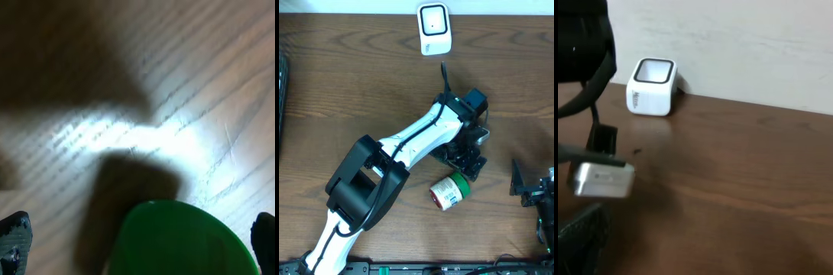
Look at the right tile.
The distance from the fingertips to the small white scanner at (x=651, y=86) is 437 mm.
